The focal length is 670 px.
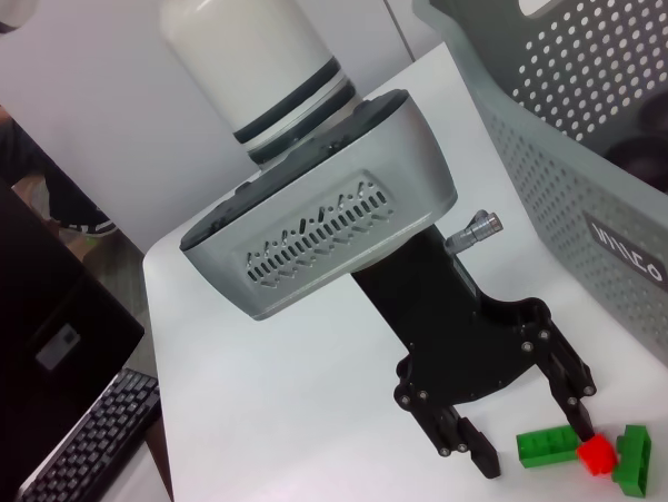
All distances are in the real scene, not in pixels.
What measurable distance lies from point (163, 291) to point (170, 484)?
9.83 inches

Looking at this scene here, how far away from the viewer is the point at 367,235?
250 mm

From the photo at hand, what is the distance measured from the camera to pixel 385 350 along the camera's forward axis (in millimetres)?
474

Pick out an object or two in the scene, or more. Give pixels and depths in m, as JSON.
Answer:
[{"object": "block", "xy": [594, 454], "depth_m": 0.337}, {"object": "keyboard", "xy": [87, 450], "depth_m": 0.851}]

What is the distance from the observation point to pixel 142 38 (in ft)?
2.23

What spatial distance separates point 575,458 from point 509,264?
0.500 ft

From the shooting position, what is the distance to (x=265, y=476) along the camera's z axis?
0.45m

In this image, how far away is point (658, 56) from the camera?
0.46 metres

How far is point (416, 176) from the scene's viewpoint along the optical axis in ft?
0.77

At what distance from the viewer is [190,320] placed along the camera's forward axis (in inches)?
24.37

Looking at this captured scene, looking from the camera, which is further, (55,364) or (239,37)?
(55,364)

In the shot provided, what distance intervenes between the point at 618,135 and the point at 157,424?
2.115 ft

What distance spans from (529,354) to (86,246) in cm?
224.6

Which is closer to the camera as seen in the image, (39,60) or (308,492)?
(308,492)

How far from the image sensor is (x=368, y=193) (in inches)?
9.42

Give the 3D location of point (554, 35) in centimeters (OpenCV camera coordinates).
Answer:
(13.9, -13.6, 42.8)

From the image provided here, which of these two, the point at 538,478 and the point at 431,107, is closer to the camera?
the point at 538,478

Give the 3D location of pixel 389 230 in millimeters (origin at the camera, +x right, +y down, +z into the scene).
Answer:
(20, -7, 248)
